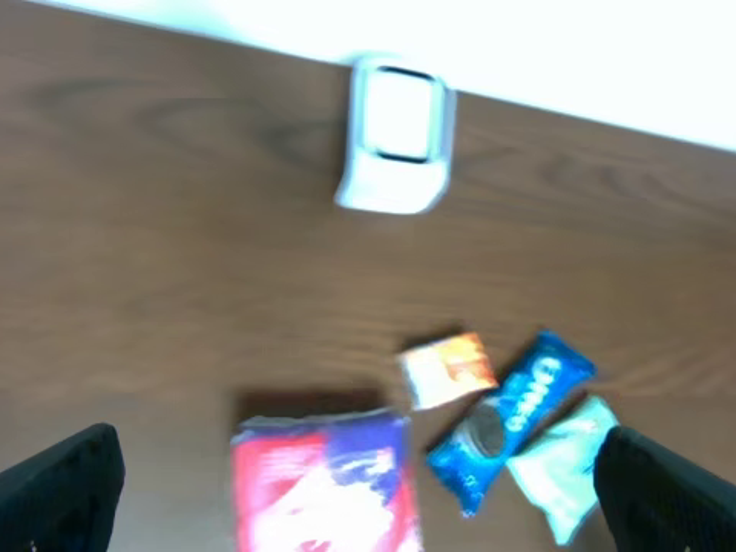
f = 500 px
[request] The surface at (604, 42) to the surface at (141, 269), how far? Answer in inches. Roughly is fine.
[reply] approximately 20 inches
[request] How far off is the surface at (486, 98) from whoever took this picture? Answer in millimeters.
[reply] approximately 600 millimeters
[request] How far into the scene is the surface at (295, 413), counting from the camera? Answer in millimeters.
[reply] approximately 421 millimeters
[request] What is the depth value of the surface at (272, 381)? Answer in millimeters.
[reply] approximately 422 millimeters
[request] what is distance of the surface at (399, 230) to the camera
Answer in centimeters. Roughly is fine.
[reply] approximately 51 centimeters
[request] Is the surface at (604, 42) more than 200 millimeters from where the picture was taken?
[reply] yes
